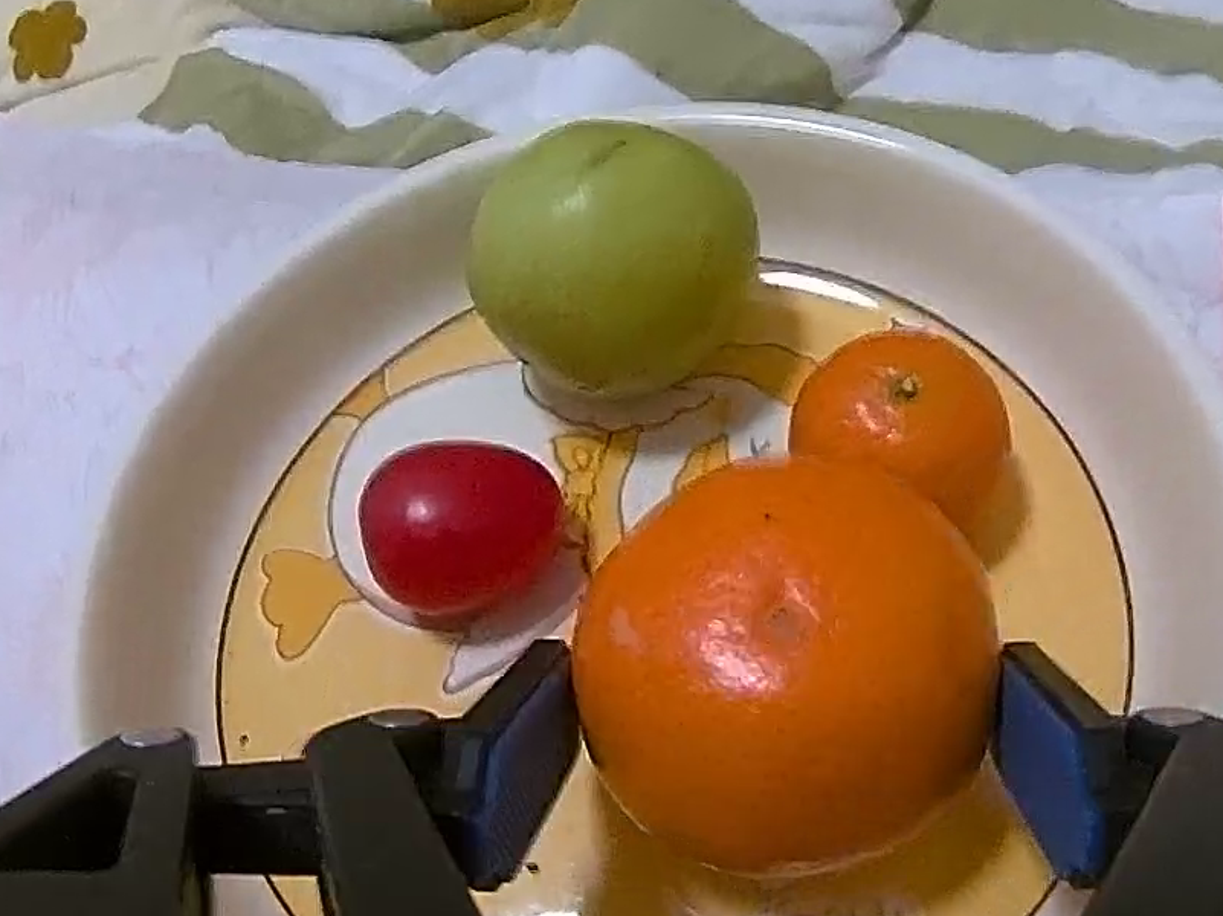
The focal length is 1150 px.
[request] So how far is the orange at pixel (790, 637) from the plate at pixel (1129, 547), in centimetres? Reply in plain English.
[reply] A straight line from the orange at pixel (790, 637) to the plate at pixel (1129, 547) would be 9.1 cm long.
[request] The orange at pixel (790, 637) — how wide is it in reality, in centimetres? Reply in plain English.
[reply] The breadth of the orange at pixel (790, 637) is about 4.9 cm.
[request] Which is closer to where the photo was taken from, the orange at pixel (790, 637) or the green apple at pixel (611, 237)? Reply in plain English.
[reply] In the comparison between the orange at pixel (790, 637) and the green apple at pixel (611, 237), the closer to the camera is the orange.
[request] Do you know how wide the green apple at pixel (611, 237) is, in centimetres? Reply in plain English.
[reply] Side to side, the width of the green apple at pixel (611, 237) is about 5.1 cm.
